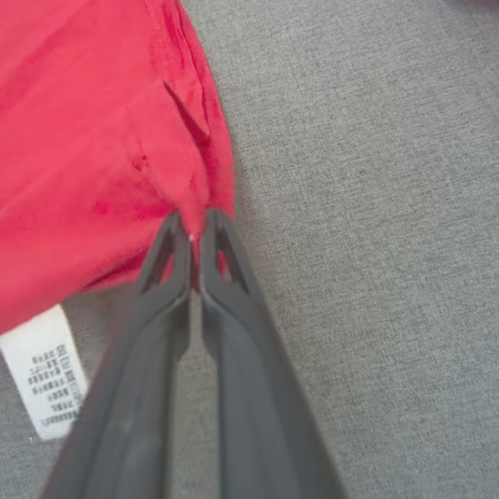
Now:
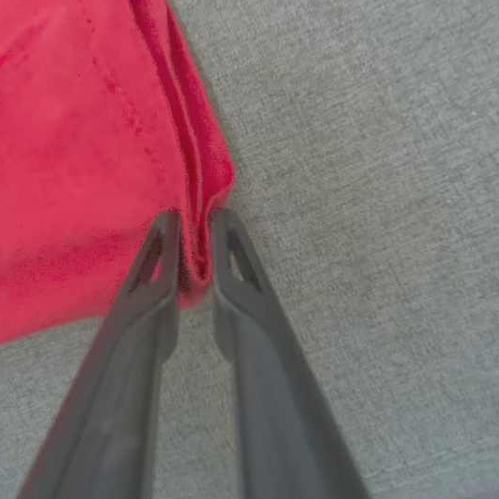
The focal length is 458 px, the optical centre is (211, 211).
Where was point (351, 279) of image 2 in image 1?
[316, 382]
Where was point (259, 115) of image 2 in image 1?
[266, 255]
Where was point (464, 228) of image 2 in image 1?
[399, 357]
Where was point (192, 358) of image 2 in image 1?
[192, 425]
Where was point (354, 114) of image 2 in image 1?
[331, 265]
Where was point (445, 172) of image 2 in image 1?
[389, 315]
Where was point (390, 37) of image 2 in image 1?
[360, 218]
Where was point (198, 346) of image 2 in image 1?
[198, 416]
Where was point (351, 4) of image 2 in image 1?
[337, 192]
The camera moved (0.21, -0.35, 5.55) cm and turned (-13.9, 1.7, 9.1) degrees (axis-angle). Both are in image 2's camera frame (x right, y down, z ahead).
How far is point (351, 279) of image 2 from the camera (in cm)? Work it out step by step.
Same point in image 1: (316, 382)
Lens distortion: small
Corrected for the turn = (316, 382) rotated by (13.9, -1.7, -9.1) degrees = (312, 247)
Shift in x = 312 - 351 = -39 px
Pixels from centre = 312 - 211 = 101 px
Depth = (focal length * move right - pixels from centre * move ahead) / shift = (458 * 0.21 - 101 * 5.55) / (-39) = (96.18 - 560.55) / (-39) = -464.37 / (-39) = 11.9 cm
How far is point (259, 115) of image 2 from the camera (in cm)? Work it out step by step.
Same point in image 1: (266, 255)
Lens distortion: small
Corrected for the turn = (266, 255) rotated by (13.9, -1.7, -9.1) degrees = (250, 135)
Shift in y = 135 - 115 = 20 px
Pixels from centre = 135 - 211 = -76 px
Depth = (focal length * move down - pixels from centre * move ahead) / shift = (458 * (-0.35) - (-76) * 5.55) / 20 = (-160.3 - (-421.8)) / 20 = 261.5 / 20 = 13.1 cm
